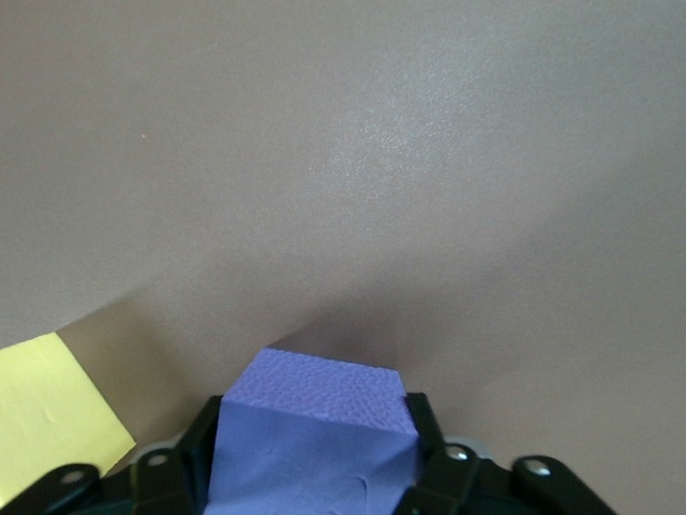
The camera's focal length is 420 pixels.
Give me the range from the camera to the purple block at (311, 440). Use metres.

0.12 metres

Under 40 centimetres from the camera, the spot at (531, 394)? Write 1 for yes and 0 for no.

1

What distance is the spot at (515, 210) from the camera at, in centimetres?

18 centimetres

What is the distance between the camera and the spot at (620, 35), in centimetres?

17 centimetres

